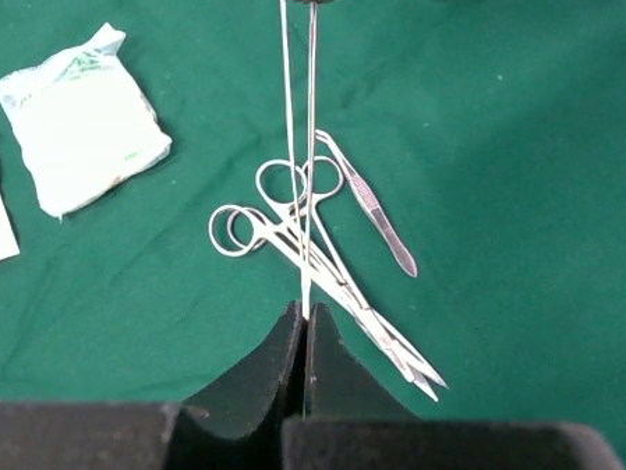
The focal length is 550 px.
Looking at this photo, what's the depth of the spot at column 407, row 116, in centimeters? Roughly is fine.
About 32 cm.
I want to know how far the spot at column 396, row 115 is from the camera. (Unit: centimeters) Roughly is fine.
About 32 cm.
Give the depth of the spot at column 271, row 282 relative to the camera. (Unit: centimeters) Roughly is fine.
About 31 cm.
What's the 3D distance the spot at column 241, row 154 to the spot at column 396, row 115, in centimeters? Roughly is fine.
About 10 cm.
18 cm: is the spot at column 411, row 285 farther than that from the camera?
Yep.
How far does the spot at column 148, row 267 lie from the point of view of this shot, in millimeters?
About 325 mm.
